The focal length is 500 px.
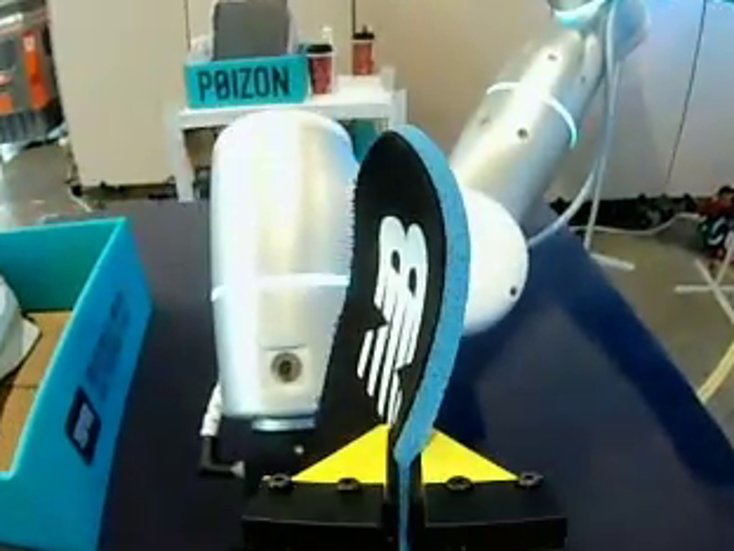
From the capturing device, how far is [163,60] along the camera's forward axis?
198.5 centimetres

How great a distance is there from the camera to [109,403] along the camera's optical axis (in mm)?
457

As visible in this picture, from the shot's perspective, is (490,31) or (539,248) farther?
(490,31)

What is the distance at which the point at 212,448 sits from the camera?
0.299 m

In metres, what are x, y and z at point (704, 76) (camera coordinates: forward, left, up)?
(1.848, -1.615, 0.938)

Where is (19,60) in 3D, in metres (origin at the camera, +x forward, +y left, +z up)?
(2.856, 2.701, 1.555)

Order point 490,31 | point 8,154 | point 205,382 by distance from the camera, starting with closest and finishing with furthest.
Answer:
point 205,382 < point 490,31 < point 8,154

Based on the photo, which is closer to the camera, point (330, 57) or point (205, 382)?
point (205, 382)

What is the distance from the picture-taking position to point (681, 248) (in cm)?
207.9

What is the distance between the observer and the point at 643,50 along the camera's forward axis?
1.805 meters

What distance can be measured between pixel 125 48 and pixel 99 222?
1884 mm

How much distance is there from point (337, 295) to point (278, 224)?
5.2 cm

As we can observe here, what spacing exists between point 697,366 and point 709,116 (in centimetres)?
135.0

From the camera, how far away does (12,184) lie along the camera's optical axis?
9.393ft

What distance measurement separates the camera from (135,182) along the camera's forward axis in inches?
94.38

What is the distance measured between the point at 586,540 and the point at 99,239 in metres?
0.631

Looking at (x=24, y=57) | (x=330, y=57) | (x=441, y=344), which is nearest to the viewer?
(x=441, y=344)

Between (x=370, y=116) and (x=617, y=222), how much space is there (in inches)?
58.11

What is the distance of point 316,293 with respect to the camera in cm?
27.4

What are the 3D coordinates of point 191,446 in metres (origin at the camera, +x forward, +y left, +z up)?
(0.465, 0.179, -0.174)

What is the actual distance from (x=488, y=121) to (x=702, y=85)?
88.01 inches

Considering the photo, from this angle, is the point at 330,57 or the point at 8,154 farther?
the point at 8,154

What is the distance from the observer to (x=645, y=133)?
6.753ft
